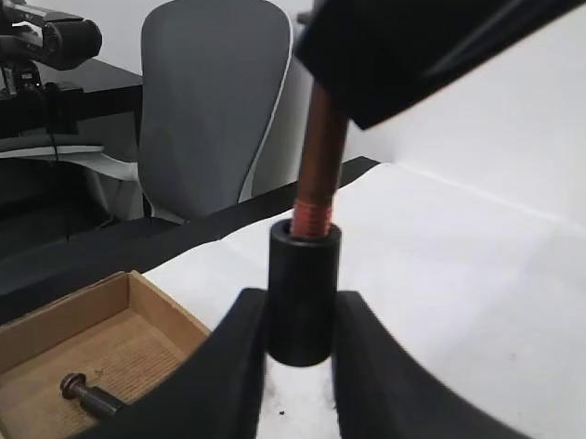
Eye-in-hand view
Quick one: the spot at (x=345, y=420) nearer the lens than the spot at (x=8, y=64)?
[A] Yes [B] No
A
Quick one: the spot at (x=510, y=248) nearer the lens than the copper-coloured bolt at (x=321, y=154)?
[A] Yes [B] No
B
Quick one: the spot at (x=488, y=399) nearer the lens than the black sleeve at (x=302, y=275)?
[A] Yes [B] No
B
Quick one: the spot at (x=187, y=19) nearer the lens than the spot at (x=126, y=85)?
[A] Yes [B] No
A
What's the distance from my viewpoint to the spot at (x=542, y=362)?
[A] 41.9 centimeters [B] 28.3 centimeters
A
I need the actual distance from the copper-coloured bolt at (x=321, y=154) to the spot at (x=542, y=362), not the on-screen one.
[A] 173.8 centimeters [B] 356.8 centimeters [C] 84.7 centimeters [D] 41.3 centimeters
D
